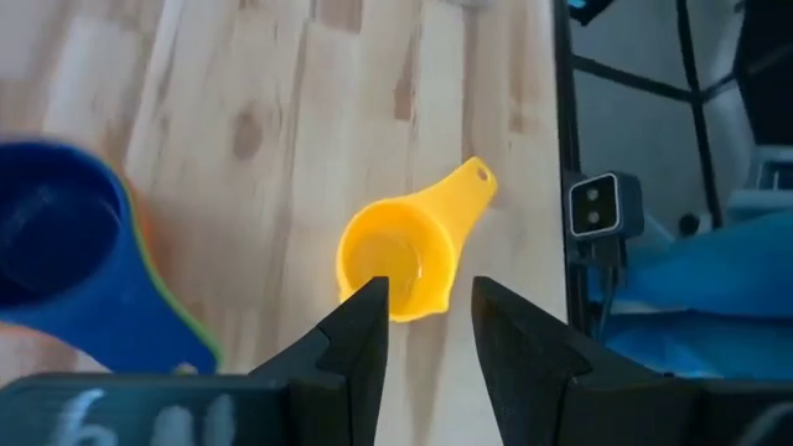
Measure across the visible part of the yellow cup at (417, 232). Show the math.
Physical size ≈ 6.8 cm
Endpoints: (361, 209), (462, 250)
Size in pixels = √((462 - 361)² + (250 - 209)²) = 109 px
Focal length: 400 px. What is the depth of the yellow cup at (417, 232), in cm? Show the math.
Distance from the camera = focal length × physical size / size in pixels = 400 × 6.8 / 109 = 25.0 cm
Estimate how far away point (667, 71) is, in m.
1.782
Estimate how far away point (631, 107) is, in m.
1.638
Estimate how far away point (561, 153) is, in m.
0.352
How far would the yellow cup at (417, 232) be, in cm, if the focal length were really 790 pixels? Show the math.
Distance from the camera = focal length × physical size / size in pixels = 790 × 6.8 / 109 = 49.3 cm
